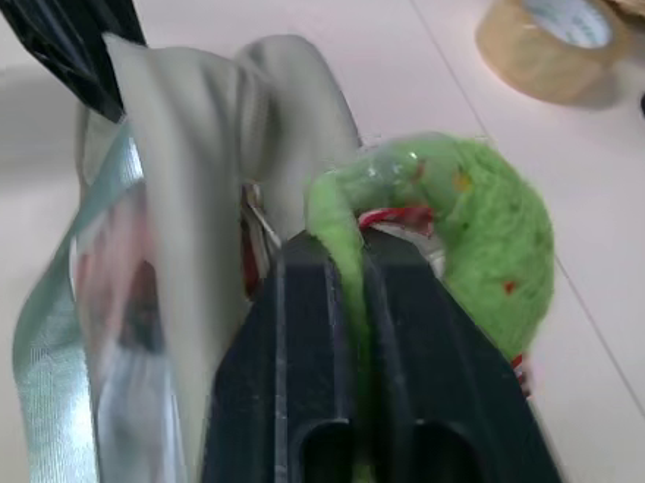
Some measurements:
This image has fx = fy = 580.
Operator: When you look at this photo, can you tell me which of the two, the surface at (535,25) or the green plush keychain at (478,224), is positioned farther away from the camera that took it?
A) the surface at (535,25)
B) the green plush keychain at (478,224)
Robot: A
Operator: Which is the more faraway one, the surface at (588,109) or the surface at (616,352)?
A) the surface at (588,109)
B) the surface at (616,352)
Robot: A
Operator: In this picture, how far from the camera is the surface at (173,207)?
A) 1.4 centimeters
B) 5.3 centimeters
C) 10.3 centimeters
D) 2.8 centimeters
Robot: C
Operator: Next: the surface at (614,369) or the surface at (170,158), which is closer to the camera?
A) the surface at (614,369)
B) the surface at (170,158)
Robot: B
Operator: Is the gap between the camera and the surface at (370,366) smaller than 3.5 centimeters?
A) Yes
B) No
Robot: B
